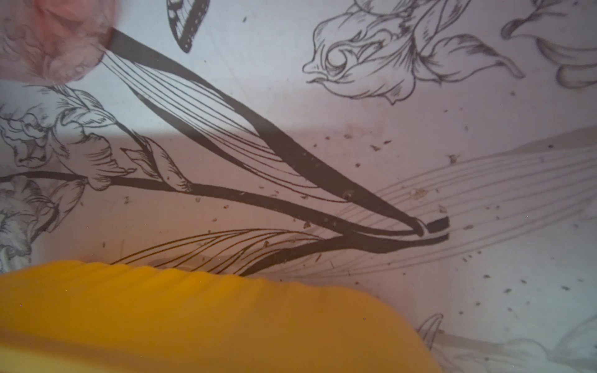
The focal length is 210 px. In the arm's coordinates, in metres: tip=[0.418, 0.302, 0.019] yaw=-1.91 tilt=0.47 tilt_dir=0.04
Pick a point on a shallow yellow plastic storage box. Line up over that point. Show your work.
Shallow yellow plastic storage box: at (326, 337)
Spot straight below the gripper: (297, 293)
Error right in the picture ≈ 0.015 m
Error up in the picture ≈ 0.004 m
Picture right, in the arm's axes = (cos(yaw), sin(yaw)) = (cos(-1.91), sin(-1.91)) = (-0.333, -0.943)
Picture up, in the arm's axes = (-sin(yaw), cos(yaw)) = (0.943, -0.333)
Move = error right · picture right + error up · picture up = 0.015 · (-0.333, -0.943) + 0.004 · (0.943, -0.333) = (-0.001, -0.015) m
New position = tip + move = (0.418, 0.302) + (-0.001, -0.015) = (0.417, 0.287) m
Length of the move = √((-0.001)² + (-0.015)²) = 0.015 m
Lined up before the move (within 0.02 m)? 0.015 < 0.02, so yes
